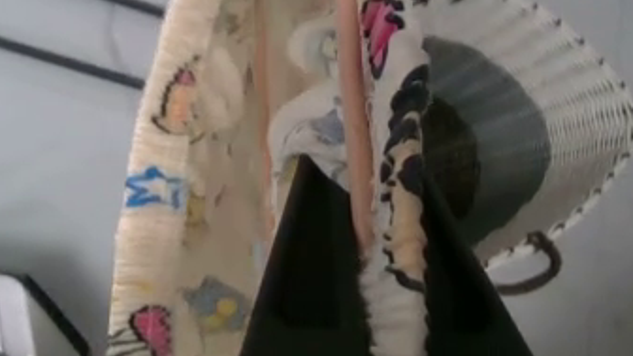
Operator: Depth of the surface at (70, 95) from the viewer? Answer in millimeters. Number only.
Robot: 1015
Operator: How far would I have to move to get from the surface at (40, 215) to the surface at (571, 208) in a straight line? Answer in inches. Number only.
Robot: 31.0
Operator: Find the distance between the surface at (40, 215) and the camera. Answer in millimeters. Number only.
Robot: 972
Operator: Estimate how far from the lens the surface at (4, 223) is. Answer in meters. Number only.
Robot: 0.955
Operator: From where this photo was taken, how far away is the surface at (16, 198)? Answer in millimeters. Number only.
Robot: 966
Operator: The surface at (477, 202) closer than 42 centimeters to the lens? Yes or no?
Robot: no
